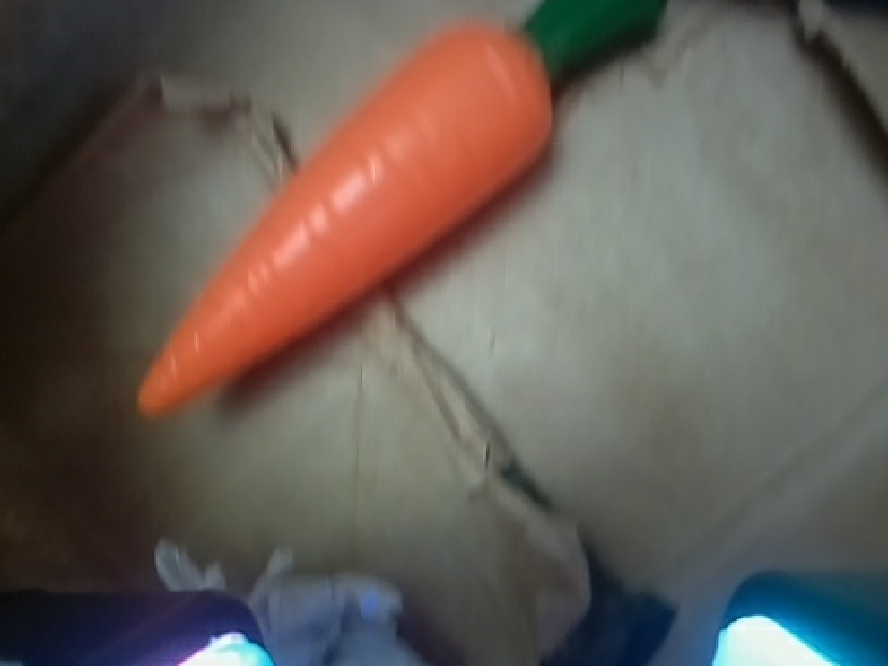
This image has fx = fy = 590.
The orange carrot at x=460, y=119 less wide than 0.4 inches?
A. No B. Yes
A
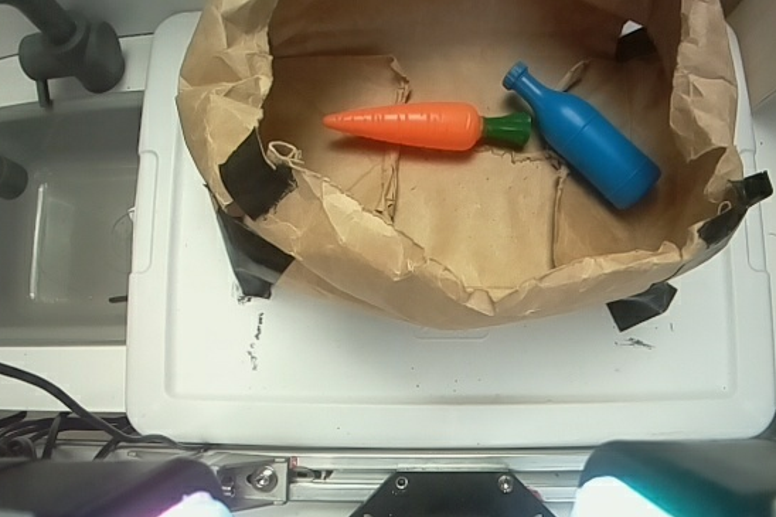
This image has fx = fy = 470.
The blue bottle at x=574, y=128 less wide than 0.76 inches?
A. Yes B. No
B
